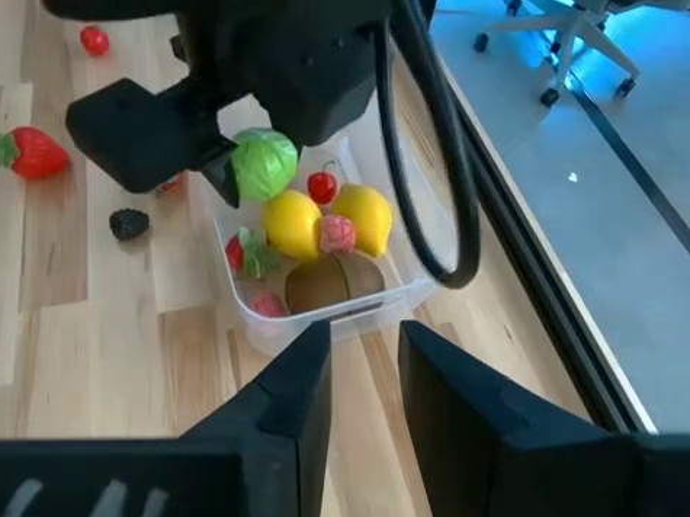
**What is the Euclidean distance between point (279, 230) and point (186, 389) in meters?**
Looks like 0.120 m.

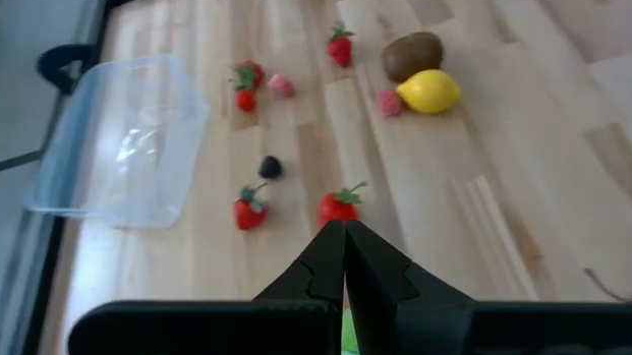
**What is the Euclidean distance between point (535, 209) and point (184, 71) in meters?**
Looks like 0.463 m.

